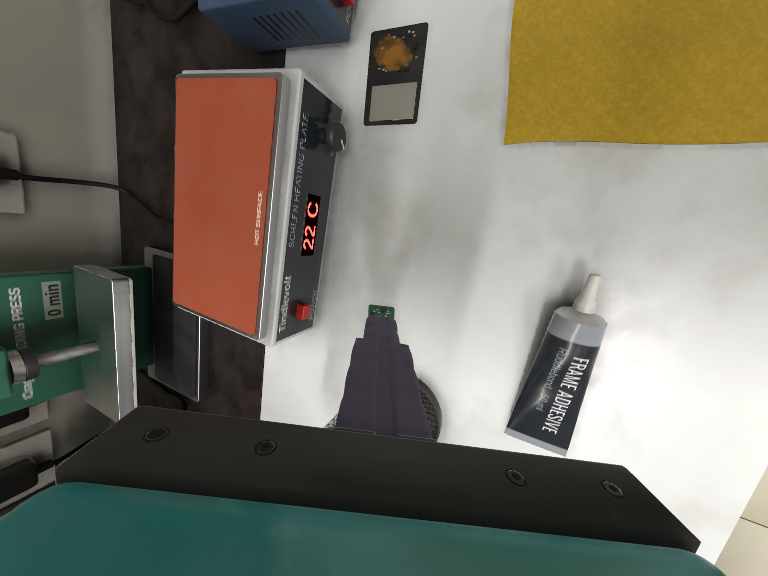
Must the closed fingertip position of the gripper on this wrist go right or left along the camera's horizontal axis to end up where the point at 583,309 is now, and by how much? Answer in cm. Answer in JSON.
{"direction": "right", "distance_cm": 13.2}

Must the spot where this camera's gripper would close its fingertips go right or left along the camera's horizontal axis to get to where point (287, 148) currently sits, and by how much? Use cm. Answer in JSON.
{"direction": "left", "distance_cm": 6.6}

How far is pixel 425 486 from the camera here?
6.0cm

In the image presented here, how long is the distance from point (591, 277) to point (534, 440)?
0.444 ft

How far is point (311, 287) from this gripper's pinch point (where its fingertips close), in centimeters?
9.4

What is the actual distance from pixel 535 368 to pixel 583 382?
0.098ft

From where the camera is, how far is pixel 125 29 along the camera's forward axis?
1.124ft

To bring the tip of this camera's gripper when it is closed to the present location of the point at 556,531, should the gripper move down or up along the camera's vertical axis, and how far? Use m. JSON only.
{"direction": "down", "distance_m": 0.017}

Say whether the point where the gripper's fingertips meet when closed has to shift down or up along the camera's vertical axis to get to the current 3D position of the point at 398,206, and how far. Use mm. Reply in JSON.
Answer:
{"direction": "up", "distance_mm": 102}

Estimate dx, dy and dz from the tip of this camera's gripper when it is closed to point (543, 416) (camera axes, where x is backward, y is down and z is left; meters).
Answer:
(-0.005, 0.065, -0.124)

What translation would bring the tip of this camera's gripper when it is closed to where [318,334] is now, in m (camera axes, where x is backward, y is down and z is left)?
(-0.087, 0.017, 0.065)

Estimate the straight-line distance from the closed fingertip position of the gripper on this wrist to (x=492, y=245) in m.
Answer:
0.109

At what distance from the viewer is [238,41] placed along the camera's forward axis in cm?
28.0

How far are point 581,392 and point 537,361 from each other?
34 millimetres

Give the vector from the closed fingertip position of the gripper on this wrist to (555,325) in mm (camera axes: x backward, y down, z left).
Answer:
(17, -7, -119)

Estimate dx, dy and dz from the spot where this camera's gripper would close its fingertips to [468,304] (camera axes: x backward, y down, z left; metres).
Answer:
(-0.023, -0.019, -0.072)

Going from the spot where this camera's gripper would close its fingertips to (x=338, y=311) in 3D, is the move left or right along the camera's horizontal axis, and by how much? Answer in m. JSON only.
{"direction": "left", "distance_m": 0.042}

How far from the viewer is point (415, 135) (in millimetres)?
226

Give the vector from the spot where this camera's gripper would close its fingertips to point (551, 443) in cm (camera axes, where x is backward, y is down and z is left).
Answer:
(-1.1, 8.8, -13.3)

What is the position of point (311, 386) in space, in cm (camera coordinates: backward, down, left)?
(-30.6, 10.8, 7.9)
